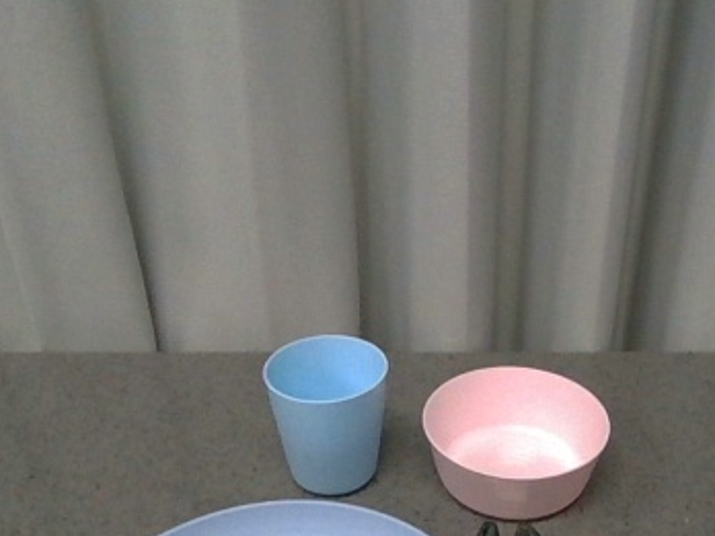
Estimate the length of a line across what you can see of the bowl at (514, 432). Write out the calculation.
Physical size ≈ 11.3 cm
Opposite edges: (430, 443), (605, 443)
Size in pixels = 605 − 430 = 175 px
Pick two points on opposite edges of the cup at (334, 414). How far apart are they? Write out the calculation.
Physical size ≈ 6.6 cm
Opposite edges: (274, 414), (383, 414)
Size in pixels = 383 − 274 = 109 px
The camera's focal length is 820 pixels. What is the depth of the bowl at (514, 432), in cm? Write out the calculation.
Distance = focal length × physical size / size in pixels = 820 × 11.3 / 175 = 52.9 cm
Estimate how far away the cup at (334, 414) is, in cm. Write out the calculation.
Distance = focal length × physical size / size in pixels = 820 × 6.6 / 109 = 49.7 cm
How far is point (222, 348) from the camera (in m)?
0.692
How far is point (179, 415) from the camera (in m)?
0.611
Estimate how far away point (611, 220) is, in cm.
63.3
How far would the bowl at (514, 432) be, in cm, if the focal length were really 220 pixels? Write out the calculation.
Distance = focal length × physical size / size in pixels = 220 × 11.3 / 175 = 14.2 cm
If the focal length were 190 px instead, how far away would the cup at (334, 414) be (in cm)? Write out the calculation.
Distance = focal length × physical size / size in pixels = 190 × 6.6 / 109 = 11.5 cm
